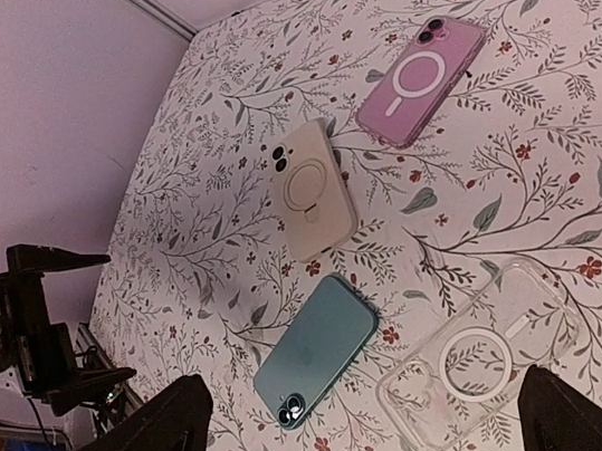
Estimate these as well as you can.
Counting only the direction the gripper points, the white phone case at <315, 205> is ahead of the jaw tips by 10.6 in.
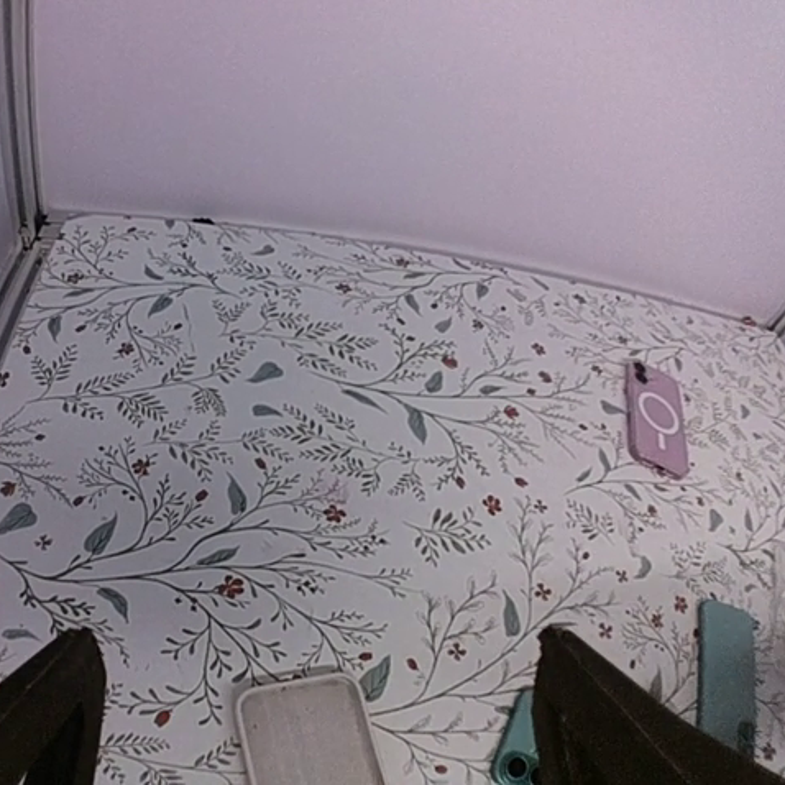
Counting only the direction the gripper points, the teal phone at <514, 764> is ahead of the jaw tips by 3.4 in.
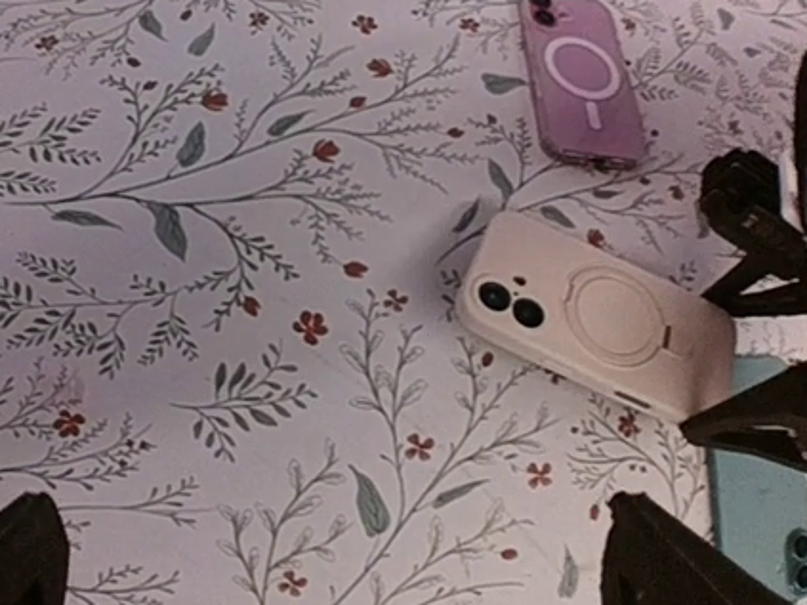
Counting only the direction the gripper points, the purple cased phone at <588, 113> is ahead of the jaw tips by 12.5 in.
